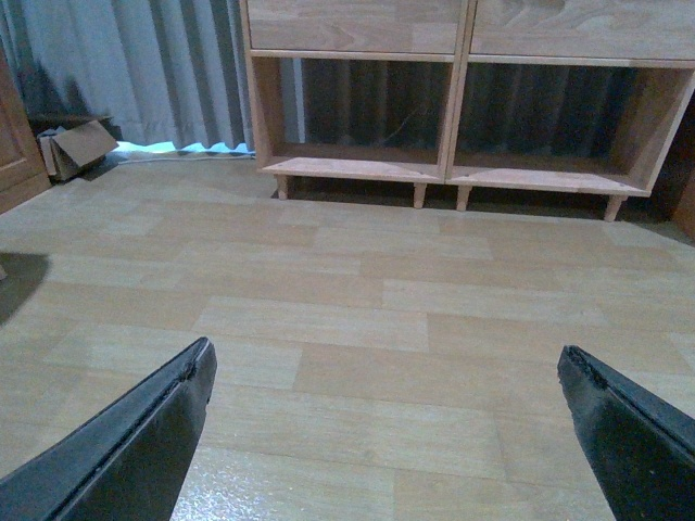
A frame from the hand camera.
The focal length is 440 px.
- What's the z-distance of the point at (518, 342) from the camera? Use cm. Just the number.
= 87.3
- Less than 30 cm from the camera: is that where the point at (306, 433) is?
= No.
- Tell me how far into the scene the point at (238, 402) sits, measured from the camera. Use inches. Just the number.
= 28.9
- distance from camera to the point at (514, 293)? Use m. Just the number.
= 1.011
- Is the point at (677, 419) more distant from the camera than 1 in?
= Yes.
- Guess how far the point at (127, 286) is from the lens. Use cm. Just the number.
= 101.2
